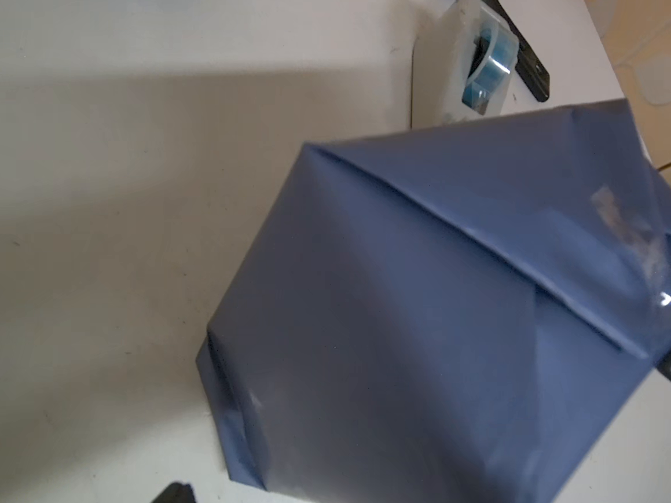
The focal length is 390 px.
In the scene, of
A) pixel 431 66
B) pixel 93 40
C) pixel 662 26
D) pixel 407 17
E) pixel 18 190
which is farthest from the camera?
pixel 662 26

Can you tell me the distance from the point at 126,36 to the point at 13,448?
179 millimetres

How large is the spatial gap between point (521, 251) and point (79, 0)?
0.23 m

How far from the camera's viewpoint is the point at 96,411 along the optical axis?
15.2cm

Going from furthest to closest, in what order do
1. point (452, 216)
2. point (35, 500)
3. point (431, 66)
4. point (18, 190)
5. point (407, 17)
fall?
point (407, 17) → point (431, 66) → point (18, 190) → point (35, 500) → point (452, 216)

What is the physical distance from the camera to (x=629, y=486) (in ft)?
0.96

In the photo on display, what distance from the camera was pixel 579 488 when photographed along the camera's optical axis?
266 millimetres

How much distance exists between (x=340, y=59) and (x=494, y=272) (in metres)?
0.23

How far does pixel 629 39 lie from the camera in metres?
0.53

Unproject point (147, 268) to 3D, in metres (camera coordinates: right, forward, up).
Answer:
(-0.084, 0.177, -0.008)

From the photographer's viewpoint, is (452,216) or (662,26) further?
(662,26)

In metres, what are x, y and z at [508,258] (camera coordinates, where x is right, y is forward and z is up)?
(0.037, 0.081, -0.002)

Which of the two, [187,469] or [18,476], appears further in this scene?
[187,469]

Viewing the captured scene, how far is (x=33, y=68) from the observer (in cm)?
18.1

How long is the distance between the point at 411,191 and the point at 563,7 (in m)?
0.53

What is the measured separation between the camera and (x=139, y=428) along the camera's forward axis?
15.7 cm

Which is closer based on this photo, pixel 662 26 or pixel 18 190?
pixel 18 190

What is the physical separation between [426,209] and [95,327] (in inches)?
5.83

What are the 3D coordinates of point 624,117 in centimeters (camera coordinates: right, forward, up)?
(9.9, 13.3, 4.3)

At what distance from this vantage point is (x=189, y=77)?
215mm

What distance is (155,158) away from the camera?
0.634 ft

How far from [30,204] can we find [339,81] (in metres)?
0.18

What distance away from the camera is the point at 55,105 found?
0.590ft
